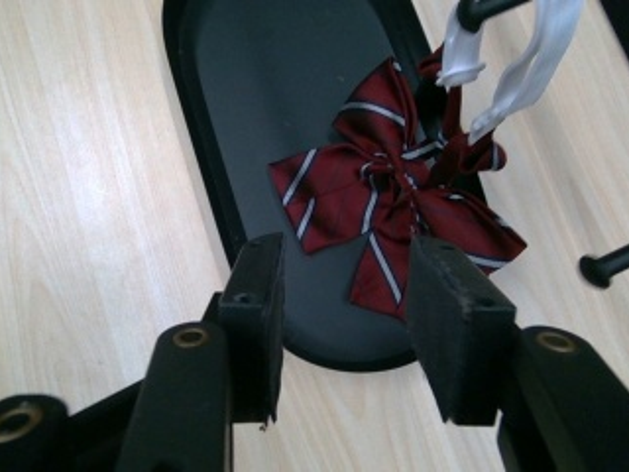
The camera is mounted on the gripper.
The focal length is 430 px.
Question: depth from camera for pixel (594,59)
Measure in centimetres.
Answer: Pixel (594,59) sits about 30.0 centimetres away.

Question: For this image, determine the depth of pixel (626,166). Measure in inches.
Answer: Estimated at 11.5 inches.

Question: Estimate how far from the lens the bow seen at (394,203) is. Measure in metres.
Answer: It's roughly 0.257 metres from the lens.

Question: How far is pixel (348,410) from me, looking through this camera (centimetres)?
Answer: 26.7 centimetres from the camera.

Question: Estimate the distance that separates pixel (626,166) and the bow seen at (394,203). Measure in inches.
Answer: That's roughly 6.7 inches.

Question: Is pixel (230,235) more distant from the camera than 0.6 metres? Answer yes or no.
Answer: no

